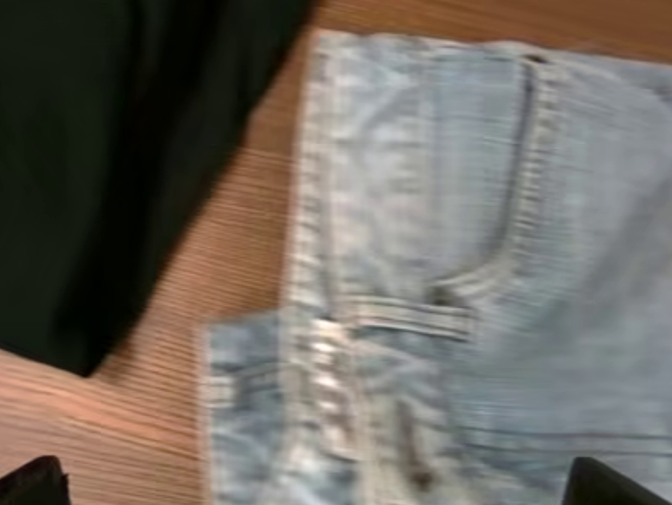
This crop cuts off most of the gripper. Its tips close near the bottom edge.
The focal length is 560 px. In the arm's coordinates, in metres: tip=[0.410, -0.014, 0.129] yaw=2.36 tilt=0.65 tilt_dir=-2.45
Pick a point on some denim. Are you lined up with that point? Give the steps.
Denim: pixel (577, 293)
Spot straight below the gripper: (291, 435)
Offset right in the picture ≈ 0.119 m
Offset up in the picture ≈ 0.059 m
Picture right, in the arm's axes = (cos(yaw), sin(yaw)) = (cos(2.36), sin(2.36)) = (-0.710, 0.704)
Picture up, in the arm's axes = (-sin(yaw), cos(yaw)) = (-0.704, -0.710)
Move = offset right * picture right + offset up * picture up = 0.119 * (-0.710, 0.704) + 0.059 * (-0.704, -0.710) = (-0.126, 0.042) m
Target = tip + move = (0.410, -0.014) + (-0.126, 0.042) = (0.284, 0.028) m
Distance to move = sqrt((-0.126)^2 + 0.042^2) = 0.133 m
Lined up (within 0.02 m)? 0.133 >= 0.02, so no
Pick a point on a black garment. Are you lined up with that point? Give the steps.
Black garment: pixel (9, 113)
Spot straight below the gripper: (291, 435)
Offset right in the picture ≈ -0.108 m
Offset up in the picture ≈ 0.116 m
Picture right, in the arm's axes = (cos(yaw), sin(yaw)) = (cos(2.36), sin(2.36)) = (-0.710, 0.704)
Picture up, in the arm's axes = (-sin(yaw), cos(yaw)) = (-0.704, -0.710)
Move = offset right * picture right + offset up * picture up = -0.108 * (-0.710, 0.704) + 0.116 * (-0.704, -0.710) = (-0.005, -0.158) m
Target = tip + move = (0.410, -0.014) + (-0.005, -0.158) = (0.405, -0.172) m
Distance to move = sqrt((-0.005)^2 + (-0.158)^2) = 0.158 m
Lined up (within 0.02 m)? 0.158 >= 0.02, so no
